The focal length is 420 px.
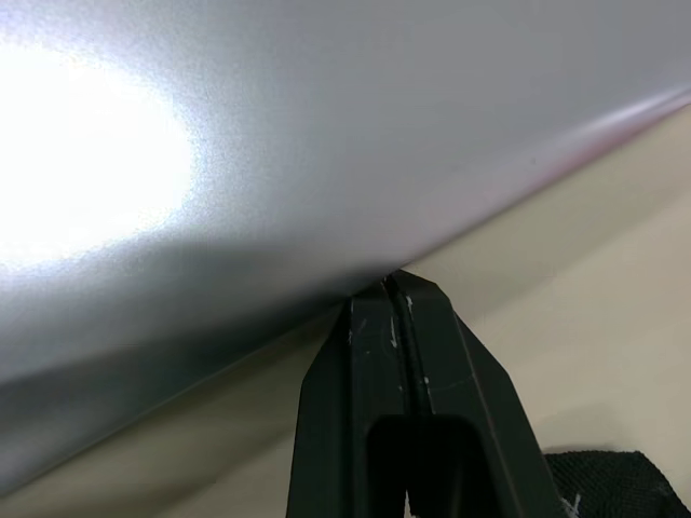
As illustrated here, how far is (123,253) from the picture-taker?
72 millimetres

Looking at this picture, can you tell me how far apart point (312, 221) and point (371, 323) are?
2.2 cm

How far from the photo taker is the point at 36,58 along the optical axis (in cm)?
6.5

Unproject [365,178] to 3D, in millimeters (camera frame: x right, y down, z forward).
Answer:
(4, -14, 79)

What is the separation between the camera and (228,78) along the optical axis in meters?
0.073

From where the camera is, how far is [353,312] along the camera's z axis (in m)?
0.070

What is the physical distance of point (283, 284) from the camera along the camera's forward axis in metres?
0.077

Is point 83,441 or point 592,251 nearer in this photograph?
point 83,441

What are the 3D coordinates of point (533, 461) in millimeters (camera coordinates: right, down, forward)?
(24, 27, 54)

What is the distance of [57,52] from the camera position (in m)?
0.066

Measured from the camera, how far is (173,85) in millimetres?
71

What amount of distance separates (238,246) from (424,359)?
0.122 ft

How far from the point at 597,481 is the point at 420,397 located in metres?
0.074

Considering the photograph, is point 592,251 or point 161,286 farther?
point 592,251

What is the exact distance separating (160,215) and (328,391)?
0.041 meters

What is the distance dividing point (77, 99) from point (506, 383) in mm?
81

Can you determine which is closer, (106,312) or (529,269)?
(106,312)

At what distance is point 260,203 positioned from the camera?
76 mm

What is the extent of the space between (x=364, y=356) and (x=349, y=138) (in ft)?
0.129

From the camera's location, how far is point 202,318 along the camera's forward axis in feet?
0.244

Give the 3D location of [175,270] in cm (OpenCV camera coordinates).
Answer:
(-3.0, 0.3, 7.3)
